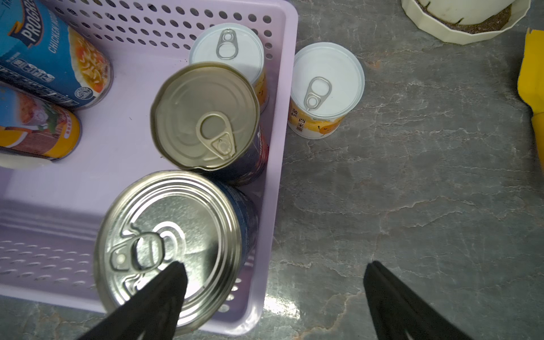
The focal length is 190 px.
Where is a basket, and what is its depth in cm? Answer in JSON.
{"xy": [57, 199], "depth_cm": 22.7}
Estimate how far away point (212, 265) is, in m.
0.109
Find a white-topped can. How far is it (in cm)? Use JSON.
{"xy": [327, 86], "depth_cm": 18.5}
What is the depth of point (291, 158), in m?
0.234
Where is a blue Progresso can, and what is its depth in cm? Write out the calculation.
Pixel: (206, 132)
Opposite edges: (153, 138), (259, 115)
Span in pixels = sqrt((259 - 153)^2 + (138 - 115)^2) = 108 px
Physical span ≈ 7.3 cm
Distance = focal length * physical span / span in pixels = 190 * 7.3 / 108 = 12.8 cm
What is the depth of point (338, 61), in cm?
18.8
